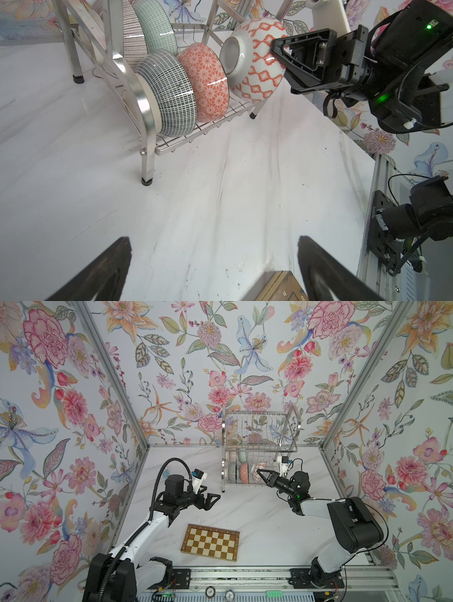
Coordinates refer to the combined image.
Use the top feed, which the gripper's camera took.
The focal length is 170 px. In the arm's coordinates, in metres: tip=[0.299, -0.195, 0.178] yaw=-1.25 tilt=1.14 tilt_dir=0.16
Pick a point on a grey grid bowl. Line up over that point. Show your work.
Grey grid bowl: at (168, 92)
Spot straight below the gripper: (169, 271)
Offset right in the image ≈ -0.044 m
Offset up in the image ≈ 0.150 m
Image right, in the arm's axes = (cos(yaw), sin(yaw)) = (cos(-1.25), sin(-1.25)) = (0.315, -0.949)
Image up, in the arm's axes = (-sin(yaw), cos(yaw)) = (0.949, 0.315)
Move = offset right × image right + offset up × image up = -0.044 × (0.315, -0.949) + 0.150 × (0.949, 0.315) = (0.128, 0.089) m
New position = tip + move = (0.299, -0.195) + (0.128, 0.089) = (0.427, -0.106) m
Length of the move = √(0.128² + 0.089²) = 0.156 m
Lined up to begin with (within 0.02 m)? 0.156 ≥ 0.02, so no
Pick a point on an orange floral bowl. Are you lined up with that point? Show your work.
Orange floral bowl: at (205, 82)
Spot straight below the gripper: (169, 271)
Offset right in the image ≈ -0.001 m
Offset up in the image ≈ 0.189 m
Image right, in the arm's axes = (cos(yaw), sin(yaw)) = (cos(-1.25), sin(-1.25)) = (0.315, -0.949)
Image up, in the arm's axes = (-sin(yaw), cos(yaw)) = (0.949, 0.315)
Move = offset right × image right + offset up × image up = -0.001 × (0.315, -0.949) + 0.189 × (0.949, 0.315) = (0.179, 0.060) m
New position = tip + move = (0.299, -0.195) + (0.179, 0.060) = (0.478, -0.135) m
Length of the move = √(0.179² + 0.060²) = 0.189 m
Lined up (within 0.02 m)? 0.189 ≥ 0.02, so no
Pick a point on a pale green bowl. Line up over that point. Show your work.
Pale green bowl: at (154, 29)
Spot straight below the gripper: (169, 271)
Offset right in the image ≈ -0.083 m
Offset up in the image ≈ 0.276 m
Image right, in the arm's axes = (cos(yaw), sin(yaw)) = (cos(-1.25), sin(-1.25)) = (0.315, -0.949)
Image up, in the arm's axes = (-sin(yaw), cos(yaw)) = (0.949, 0.315)
Move = offset right × image right + offset up × image up = -0.083 × (0.315, -0.949) + 0.276 × (0.949, 0.315) = (0.236, 0.166) m
New position = tip + move = (0.299, -0.195) + (0.236, 0.166) = (0.535, -0.029) m
Length of the move = √(0.236² + 0.166²) = 0.289 m
Lined up to begin with (within 0.02 m)? 0.289 ≥ 0.02, so no
